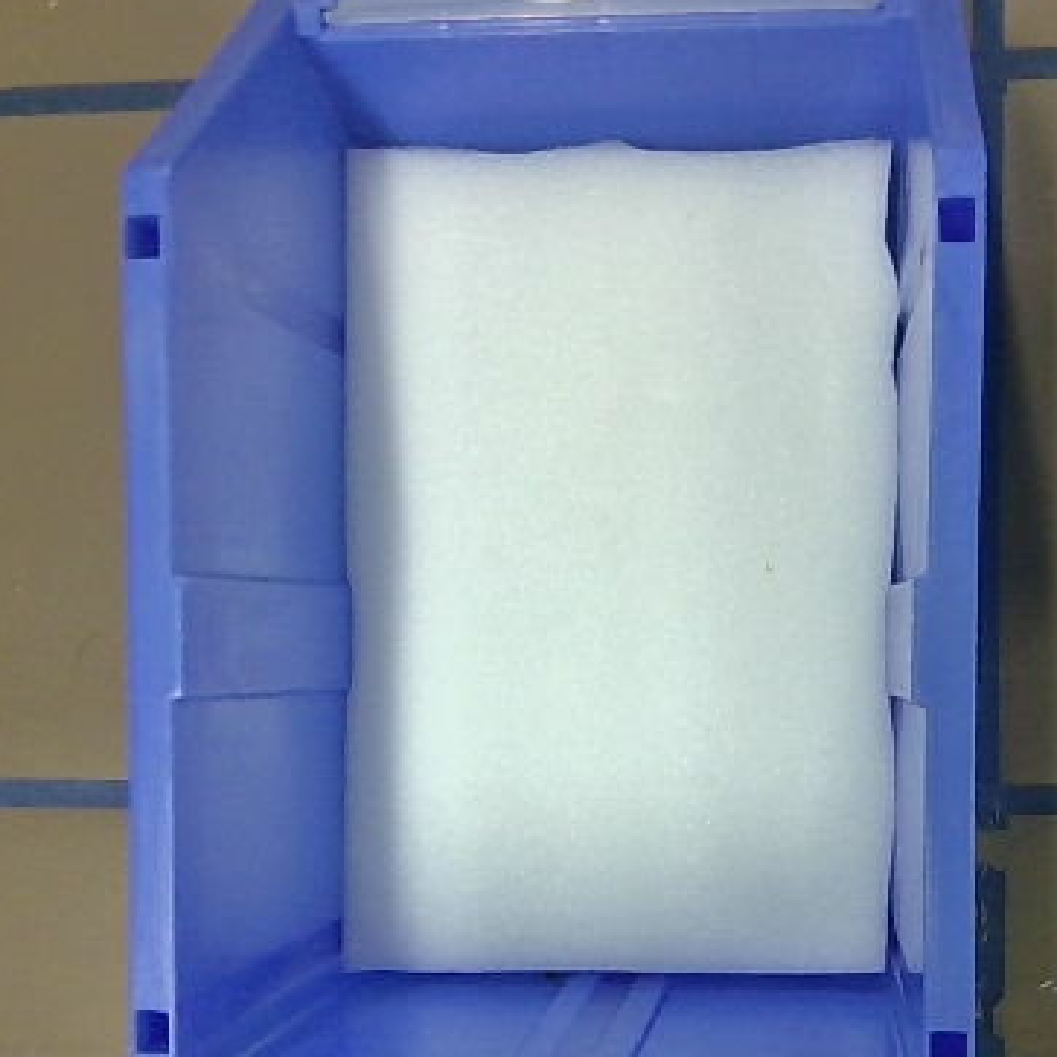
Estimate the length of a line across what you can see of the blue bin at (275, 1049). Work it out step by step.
Real size ~ 19.8 cm
Opposite edges: (132, 582), (976, 582)
Size in the image = 976 - 132 = 844 px
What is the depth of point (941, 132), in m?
0.305
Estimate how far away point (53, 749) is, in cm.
46.6
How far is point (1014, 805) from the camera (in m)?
0.438
